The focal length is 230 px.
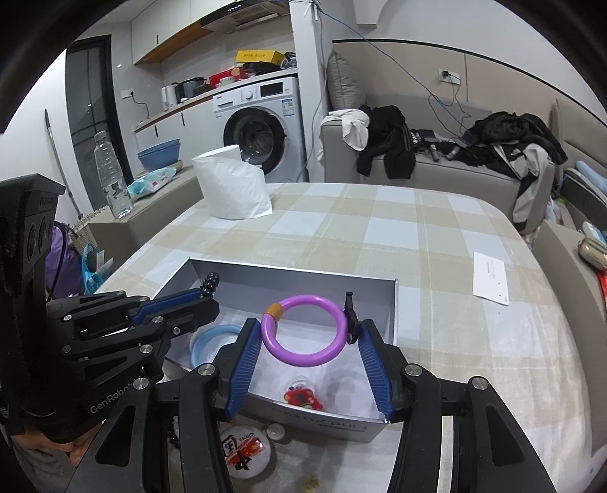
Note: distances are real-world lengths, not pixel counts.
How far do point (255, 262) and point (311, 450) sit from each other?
22.1 cm

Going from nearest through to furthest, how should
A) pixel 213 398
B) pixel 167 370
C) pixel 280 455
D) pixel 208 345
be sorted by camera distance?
pixel 213 398
pixel 280 455
pixel 167 370
pixel 208 345

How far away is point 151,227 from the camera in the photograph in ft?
1.405

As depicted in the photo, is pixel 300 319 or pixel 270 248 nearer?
pixel 300 319

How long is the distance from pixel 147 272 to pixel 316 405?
0.310 meters

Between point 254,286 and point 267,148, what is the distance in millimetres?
1420

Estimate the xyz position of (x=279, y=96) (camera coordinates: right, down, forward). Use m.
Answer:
(-0.181, -0.958, 1.082)

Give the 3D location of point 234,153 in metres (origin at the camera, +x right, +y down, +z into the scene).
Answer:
(-0.143, -0.206, 0.386)

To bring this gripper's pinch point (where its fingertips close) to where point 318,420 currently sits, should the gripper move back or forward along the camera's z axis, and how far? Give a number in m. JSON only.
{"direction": "back", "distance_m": 0.036}

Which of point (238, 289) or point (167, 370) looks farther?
point (238, 289)

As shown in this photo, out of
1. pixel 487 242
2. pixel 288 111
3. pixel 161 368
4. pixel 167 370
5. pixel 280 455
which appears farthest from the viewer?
pixel 288 111

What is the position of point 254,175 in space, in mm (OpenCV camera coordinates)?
(-104, -163, 403)

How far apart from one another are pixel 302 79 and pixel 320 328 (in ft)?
4.508

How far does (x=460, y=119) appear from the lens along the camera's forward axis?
3.555 feet

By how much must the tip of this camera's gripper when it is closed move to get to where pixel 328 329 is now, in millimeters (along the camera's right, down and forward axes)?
(14, 20, 66)

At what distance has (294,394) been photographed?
0.431ft

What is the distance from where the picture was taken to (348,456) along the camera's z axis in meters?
0.111

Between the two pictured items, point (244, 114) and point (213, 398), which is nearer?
point (213, 398)

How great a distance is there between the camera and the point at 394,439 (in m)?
0.116

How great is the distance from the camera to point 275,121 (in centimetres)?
115.0

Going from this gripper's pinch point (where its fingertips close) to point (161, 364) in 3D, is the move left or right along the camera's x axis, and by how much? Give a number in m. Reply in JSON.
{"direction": "left", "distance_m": 0.073}

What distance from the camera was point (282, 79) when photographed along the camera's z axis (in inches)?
40.25

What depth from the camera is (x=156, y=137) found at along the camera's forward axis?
1519 millimetres

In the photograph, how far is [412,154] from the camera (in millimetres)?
981

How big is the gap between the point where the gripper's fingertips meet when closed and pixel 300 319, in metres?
0.074

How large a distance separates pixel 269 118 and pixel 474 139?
1.151m

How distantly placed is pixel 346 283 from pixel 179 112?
6.513 ft
